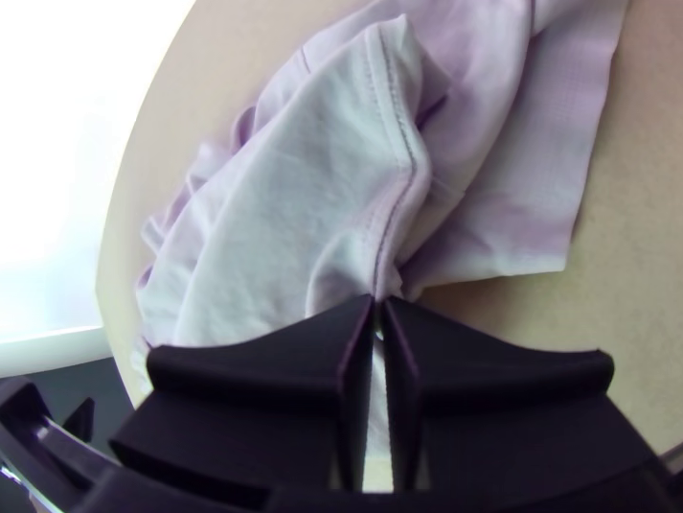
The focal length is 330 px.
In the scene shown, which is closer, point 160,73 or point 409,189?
point 409,189

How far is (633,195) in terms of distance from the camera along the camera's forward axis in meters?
0.085

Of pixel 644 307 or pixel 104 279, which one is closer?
pixel 644 307

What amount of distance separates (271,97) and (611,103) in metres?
0.159

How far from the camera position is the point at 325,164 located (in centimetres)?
12.1

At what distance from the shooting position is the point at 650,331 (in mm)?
85

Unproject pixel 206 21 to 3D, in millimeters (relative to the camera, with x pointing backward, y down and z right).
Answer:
(-245, -224, -143)

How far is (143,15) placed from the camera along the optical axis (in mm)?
262

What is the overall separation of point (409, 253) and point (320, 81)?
7.3cm

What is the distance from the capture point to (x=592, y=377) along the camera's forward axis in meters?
0.035

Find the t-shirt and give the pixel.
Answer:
(276,229)

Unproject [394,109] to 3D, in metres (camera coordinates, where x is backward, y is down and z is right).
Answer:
(-0.100, -0.048, 0.017)

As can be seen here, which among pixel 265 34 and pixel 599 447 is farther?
pixel 265 34

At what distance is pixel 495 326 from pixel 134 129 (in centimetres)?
49.2

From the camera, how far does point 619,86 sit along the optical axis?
0.259 feet

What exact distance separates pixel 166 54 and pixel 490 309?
0.430 metres

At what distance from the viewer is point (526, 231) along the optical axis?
105 millimetres

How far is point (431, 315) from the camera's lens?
0.267 ft
